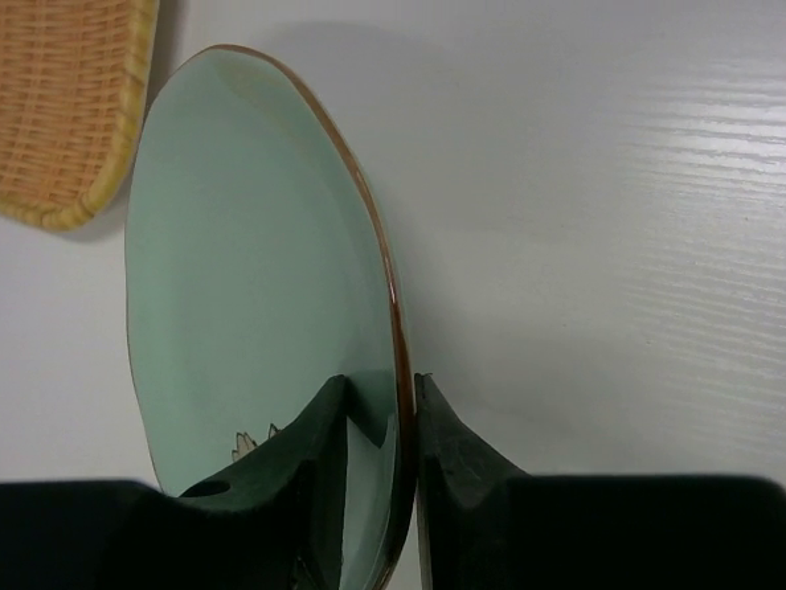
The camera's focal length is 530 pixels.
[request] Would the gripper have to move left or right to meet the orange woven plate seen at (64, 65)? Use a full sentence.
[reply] Relative to the end effector, the orange woven plate seen at (64, 65) falls on the left.
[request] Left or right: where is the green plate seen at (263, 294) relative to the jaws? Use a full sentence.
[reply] Relative to the end effector, the green plate seen at (263, 294) falls on the left.
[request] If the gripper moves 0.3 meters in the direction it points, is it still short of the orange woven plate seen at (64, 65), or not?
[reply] no
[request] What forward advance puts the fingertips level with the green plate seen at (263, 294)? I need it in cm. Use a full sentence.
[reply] Along the tool axis, the green plate seen at (263, 294) sits beyond the tool tip by 3.6 centimeters.
